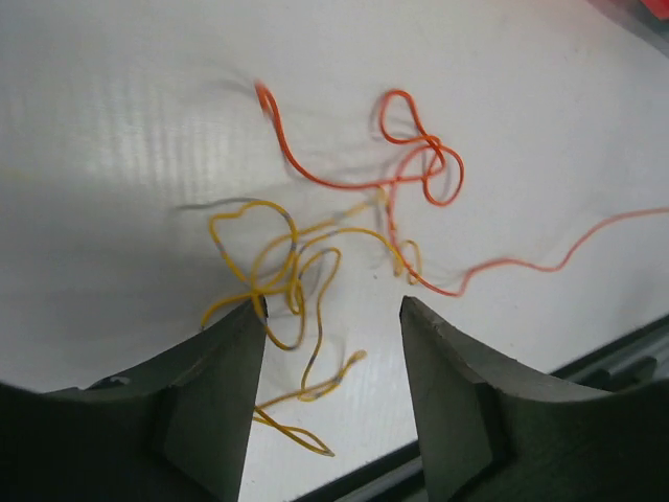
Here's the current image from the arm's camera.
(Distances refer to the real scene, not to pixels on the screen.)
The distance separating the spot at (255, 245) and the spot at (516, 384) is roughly 9.9 cm.
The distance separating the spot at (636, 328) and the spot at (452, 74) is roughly 42.4 cm.
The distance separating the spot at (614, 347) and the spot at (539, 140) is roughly 29.3 cm.
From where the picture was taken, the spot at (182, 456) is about 7.1 cm away.
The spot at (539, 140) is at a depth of 24.3 cm.
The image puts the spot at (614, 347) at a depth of 42.1 cm.
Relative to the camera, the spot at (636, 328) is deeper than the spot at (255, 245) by 31.1 cm.
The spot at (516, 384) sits 7.2 cm from the camera.
